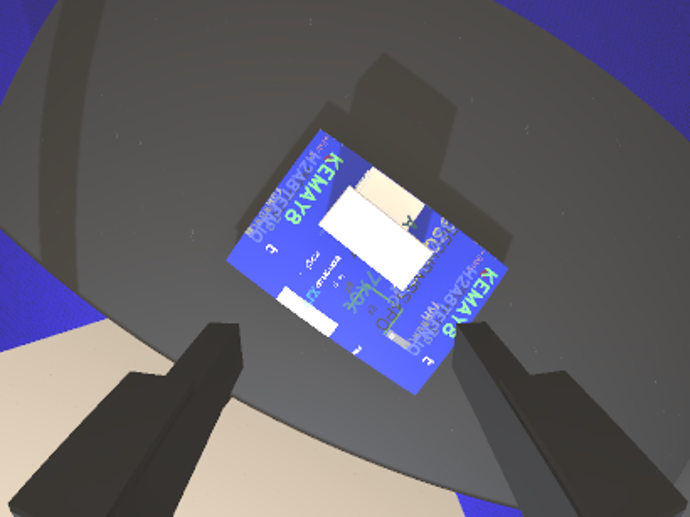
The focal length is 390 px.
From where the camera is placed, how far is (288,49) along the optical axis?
344mm

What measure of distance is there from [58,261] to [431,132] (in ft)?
1.402

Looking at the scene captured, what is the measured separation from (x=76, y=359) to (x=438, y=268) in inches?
32.16

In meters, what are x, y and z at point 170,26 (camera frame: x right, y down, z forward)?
(-0.193, -0.252, 0.345)

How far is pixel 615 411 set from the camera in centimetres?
35.7

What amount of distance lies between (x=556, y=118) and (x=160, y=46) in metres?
0.429

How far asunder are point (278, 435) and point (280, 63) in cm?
86.0

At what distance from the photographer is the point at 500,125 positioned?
0.344 m

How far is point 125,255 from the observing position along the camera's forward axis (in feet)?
1.174

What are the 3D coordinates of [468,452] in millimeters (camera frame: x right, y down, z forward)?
(128, 205, 361)

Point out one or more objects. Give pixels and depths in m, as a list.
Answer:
- block [376, 238]: 0.284 m
- book [349, 283]: 0.338 m

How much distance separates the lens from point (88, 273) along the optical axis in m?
0.360

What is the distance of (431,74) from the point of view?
0.343 m

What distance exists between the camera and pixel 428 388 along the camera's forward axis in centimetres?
35.8

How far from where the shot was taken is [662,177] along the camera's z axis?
0.342 meters
